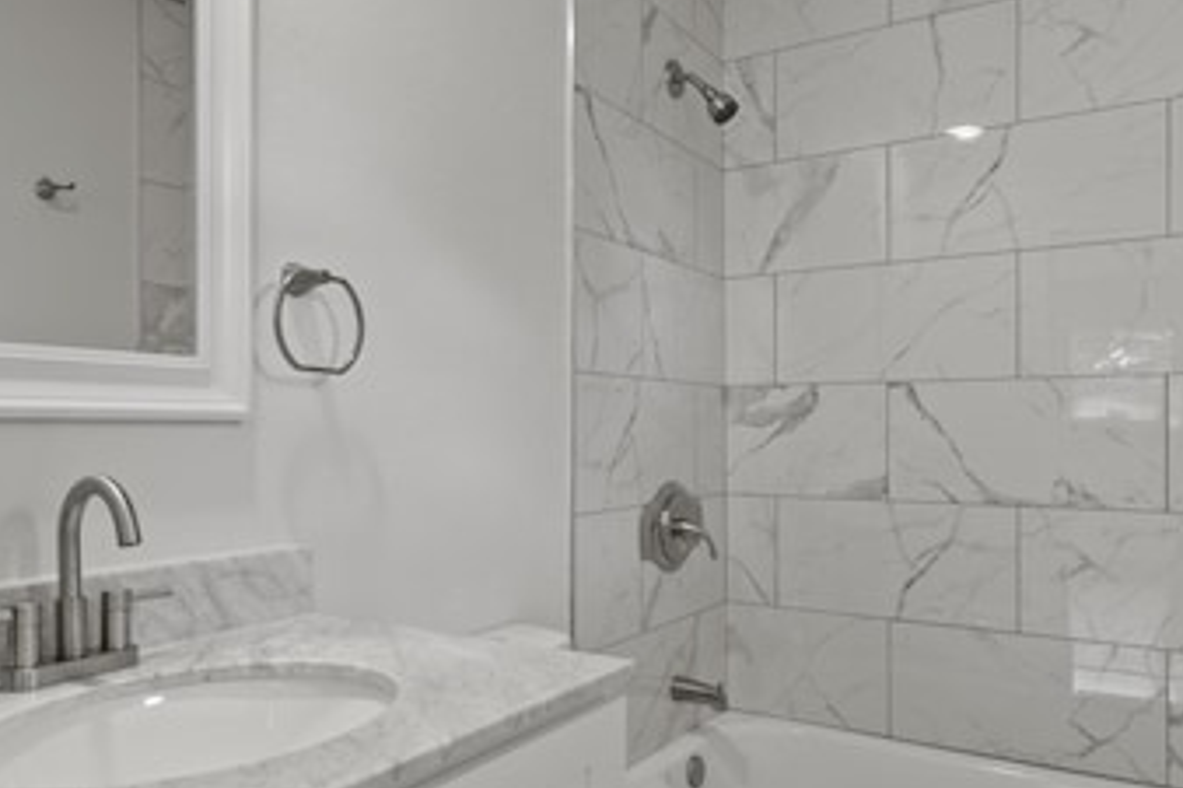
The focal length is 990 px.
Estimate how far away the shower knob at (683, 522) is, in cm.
235.5
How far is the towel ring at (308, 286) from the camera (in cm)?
138.8
